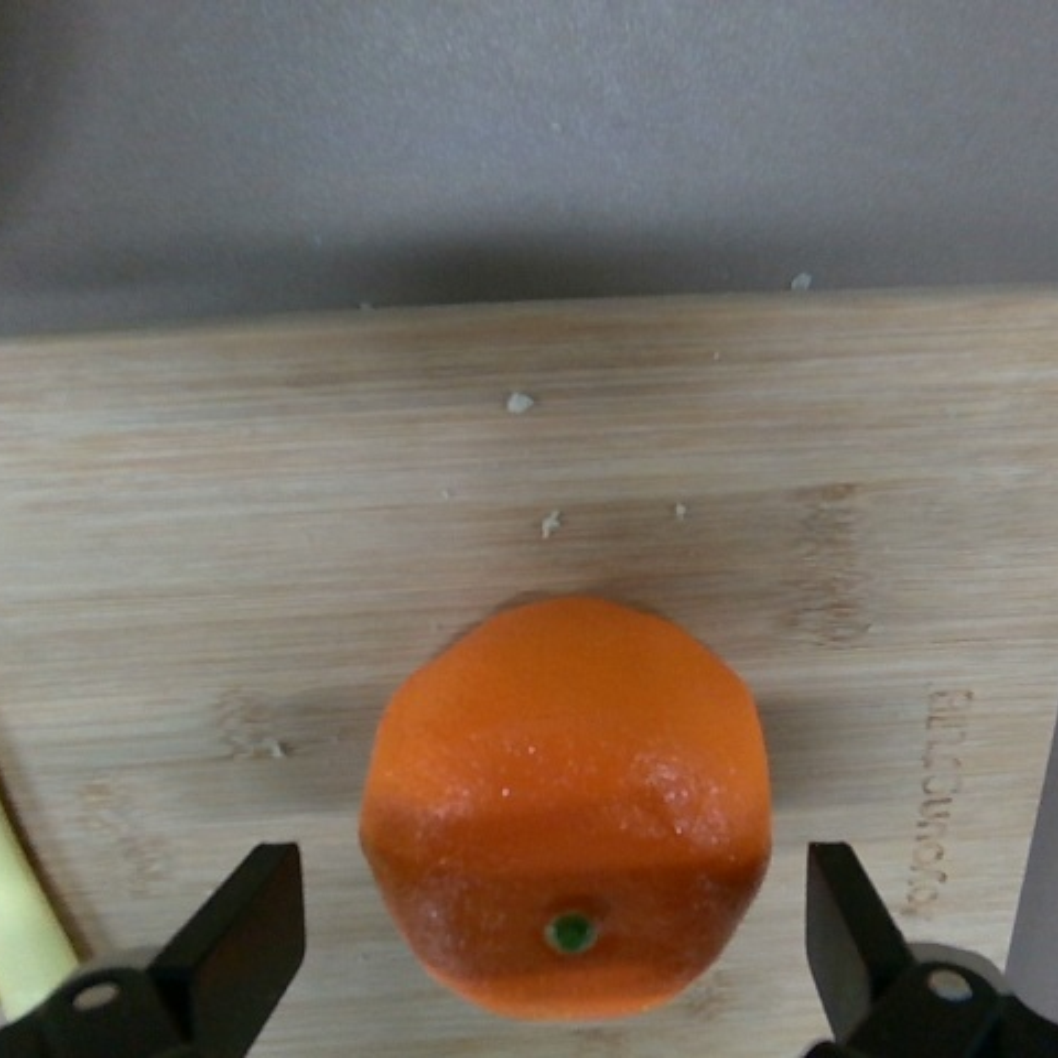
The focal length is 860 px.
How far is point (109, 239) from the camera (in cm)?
15.3
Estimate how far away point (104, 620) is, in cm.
16.8
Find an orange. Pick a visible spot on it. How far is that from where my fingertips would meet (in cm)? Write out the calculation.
Where the fingertips would meet: at (557, 861), depth: about 16.4 cm
Orange: at (567, 805), depth: about 12.8 cm
Ahead = object depth - fingertip depth = 12.8 - 16.4 = -3.6 cm
Right of the fingertips: about 0.4 cm
Down from the fingertips: about -2.2 cm
Straight-line distance = sqrt(ahead^2 + right^2 + down^2) = sqrt((-3.6)^2 + 0.4^2 + (-2.2)^2) = 4.2 cm
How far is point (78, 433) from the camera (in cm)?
15.3
